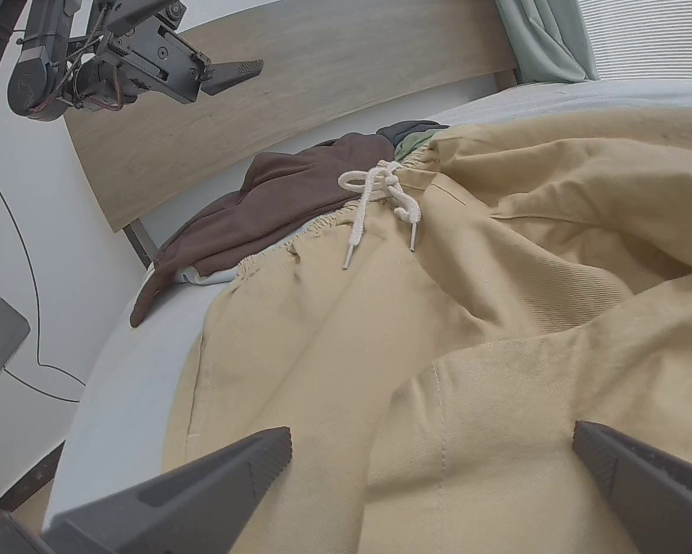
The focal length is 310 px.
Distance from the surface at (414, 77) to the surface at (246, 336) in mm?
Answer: Roughly 1024 millimeters.
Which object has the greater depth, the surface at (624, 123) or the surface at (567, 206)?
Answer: Looks like the surface at (624, 123).
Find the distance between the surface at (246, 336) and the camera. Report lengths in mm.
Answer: I'd say 181 millimeters.
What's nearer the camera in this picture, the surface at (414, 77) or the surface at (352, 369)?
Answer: Pretty sure it's the surface at (352, 369).
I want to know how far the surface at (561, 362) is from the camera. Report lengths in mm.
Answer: 79 millimeters.
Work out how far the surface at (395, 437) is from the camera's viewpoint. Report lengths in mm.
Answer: Roughly 88 millimeters.
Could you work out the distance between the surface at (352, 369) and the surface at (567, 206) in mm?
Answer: 119 millimeters
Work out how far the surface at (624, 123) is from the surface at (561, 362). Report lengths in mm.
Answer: I'd say 179 millimeters.
